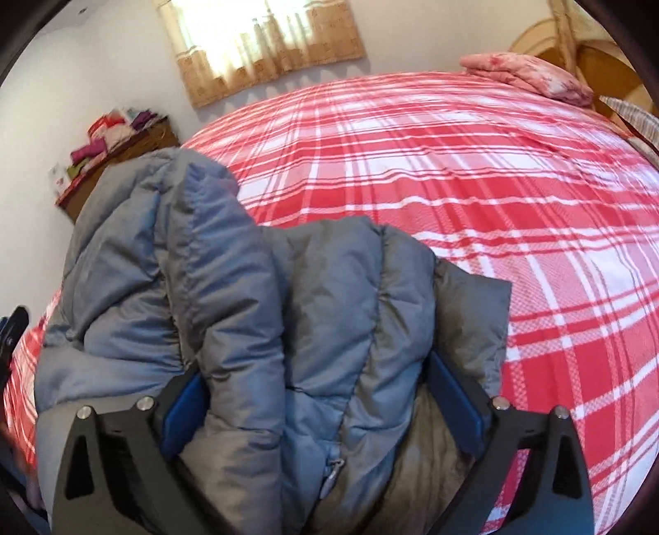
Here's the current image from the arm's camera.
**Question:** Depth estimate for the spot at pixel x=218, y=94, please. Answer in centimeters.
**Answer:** 143.1 cm

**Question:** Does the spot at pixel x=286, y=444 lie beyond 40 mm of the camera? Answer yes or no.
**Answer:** yes

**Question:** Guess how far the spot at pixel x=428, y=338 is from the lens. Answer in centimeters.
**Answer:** 9.9 cm

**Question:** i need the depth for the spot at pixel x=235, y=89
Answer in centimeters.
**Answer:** 142.0 cm

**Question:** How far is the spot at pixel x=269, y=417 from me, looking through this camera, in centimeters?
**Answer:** 7.7 cm

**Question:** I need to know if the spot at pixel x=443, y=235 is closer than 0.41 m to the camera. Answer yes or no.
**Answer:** yes

